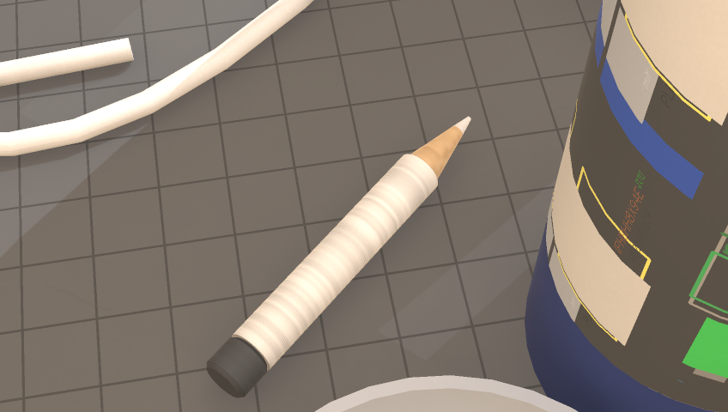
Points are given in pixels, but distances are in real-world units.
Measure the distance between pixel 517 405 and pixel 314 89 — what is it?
118 millimetres

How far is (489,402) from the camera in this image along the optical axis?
9.72 inches

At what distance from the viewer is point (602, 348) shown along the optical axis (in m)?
0.233

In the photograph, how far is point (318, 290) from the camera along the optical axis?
27.6cm

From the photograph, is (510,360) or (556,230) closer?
(556,230)

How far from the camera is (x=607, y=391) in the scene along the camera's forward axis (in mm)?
243

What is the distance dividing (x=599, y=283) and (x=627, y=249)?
0.70 inches

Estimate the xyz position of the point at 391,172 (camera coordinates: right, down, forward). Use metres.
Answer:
(0.007, -0.008, 0.294)

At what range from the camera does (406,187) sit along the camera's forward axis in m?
0.291

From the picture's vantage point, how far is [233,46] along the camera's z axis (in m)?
0.323

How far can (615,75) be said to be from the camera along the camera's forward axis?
0.606ft

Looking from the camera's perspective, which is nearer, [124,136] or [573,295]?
[573,295]

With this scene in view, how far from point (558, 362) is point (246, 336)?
0.072m

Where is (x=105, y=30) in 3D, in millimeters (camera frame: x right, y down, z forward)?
(-75, -51, 334)

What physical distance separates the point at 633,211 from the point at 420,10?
0.157 m

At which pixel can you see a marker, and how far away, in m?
(330,266), 0.278 m

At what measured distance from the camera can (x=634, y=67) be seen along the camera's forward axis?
177 mm

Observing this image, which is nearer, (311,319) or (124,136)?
(311,319)
